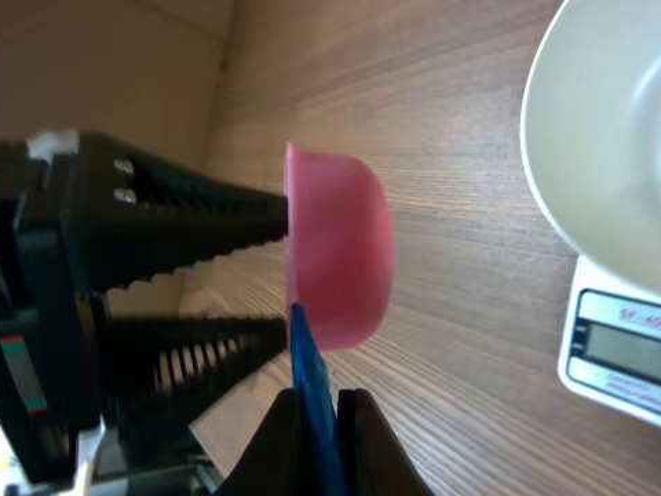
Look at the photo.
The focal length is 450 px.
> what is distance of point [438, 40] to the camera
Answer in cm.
40.0 cm
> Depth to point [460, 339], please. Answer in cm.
34.5 cm
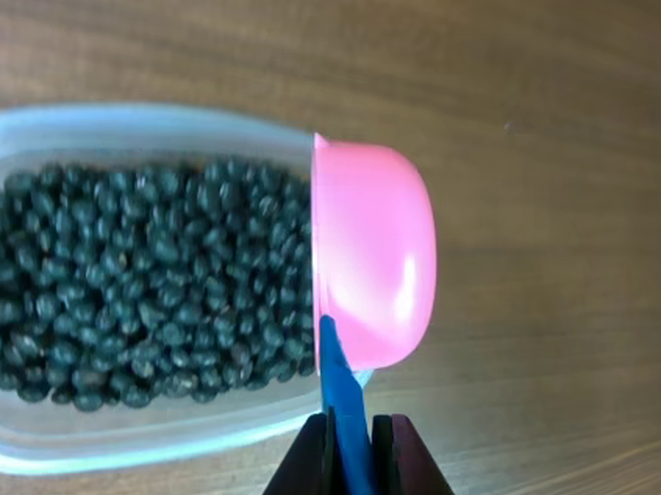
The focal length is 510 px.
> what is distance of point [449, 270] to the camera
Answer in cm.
32.0 cm
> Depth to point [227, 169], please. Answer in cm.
20.9 cm
